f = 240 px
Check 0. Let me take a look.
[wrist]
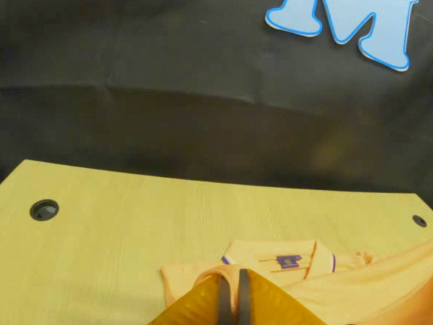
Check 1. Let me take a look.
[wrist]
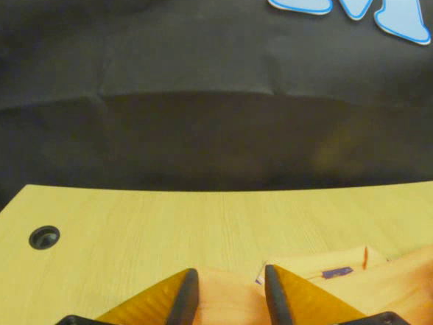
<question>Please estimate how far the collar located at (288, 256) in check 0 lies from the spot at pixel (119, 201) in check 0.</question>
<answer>roughly 29.7 cm</answer>
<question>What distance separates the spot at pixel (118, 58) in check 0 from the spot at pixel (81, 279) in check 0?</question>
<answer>roughly 43.6 cm</answer>
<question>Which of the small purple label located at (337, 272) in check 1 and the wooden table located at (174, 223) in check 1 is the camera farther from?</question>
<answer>the wooden table</answer>
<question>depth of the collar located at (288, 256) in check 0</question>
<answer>roughly 31.7 cm</answer>
